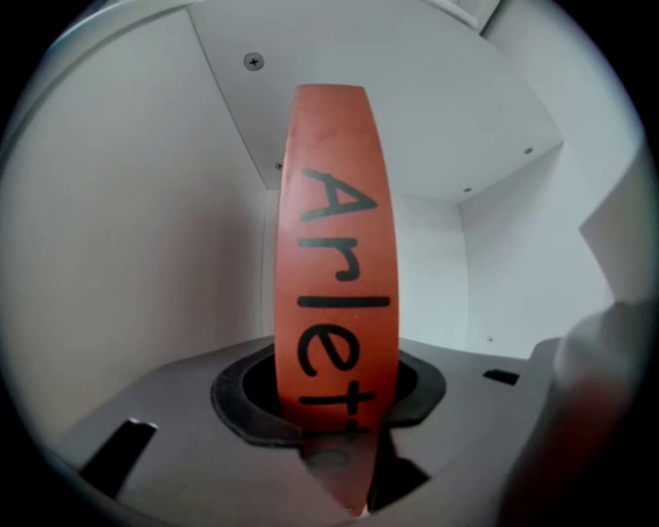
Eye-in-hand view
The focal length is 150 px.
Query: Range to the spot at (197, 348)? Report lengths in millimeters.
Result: 76 mm or so.
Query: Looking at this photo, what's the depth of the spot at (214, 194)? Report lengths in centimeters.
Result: I'd say 10.0 cm.
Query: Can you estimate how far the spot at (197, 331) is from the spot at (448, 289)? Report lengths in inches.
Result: 13.5 in
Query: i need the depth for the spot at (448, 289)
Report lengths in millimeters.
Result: Roughly 239 mm.
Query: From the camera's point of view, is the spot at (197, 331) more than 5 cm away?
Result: Yes
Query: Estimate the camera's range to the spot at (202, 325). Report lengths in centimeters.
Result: Approximately 8.5 cm.
